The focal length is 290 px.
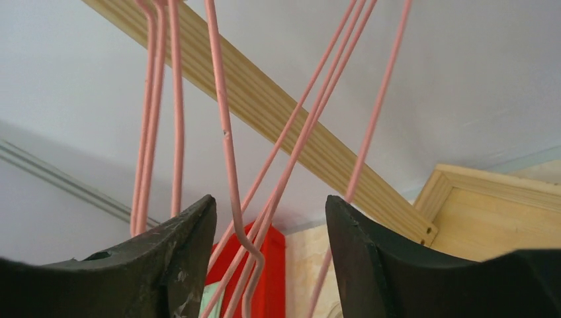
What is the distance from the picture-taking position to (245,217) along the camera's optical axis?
2.474 feet

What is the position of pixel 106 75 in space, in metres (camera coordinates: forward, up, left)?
(0.488, 0.147, 0.300)

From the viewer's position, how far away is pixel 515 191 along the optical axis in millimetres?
379

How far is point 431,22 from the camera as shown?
34.6cm

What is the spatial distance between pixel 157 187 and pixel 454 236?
25.85 inches

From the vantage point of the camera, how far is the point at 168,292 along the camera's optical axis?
78mm

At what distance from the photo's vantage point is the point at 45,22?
431 millimetres

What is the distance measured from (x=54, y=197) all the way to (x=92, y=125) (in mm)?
287

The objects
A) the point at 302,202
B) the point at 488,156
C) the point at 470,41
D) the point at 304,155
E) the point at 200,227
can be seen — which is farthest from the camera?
the point at 302,202

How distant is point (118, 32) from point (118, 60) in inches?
2.10

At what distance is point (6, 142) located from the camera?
676 millimetres

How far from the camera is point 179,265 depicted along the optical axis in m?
0.086

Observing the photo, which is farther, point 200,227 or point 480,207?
point 480,207

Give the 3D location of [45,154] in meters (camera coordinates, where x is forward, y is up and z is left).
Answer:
(0.690, 0.015, 0.574)

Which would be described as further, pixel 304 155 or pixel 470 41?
pixel 470 41

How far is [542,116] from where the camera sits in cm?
39.8

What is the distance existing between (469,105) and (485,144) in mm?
85

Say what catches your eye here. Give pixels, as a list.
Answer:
- hanging hangers (228, 132)
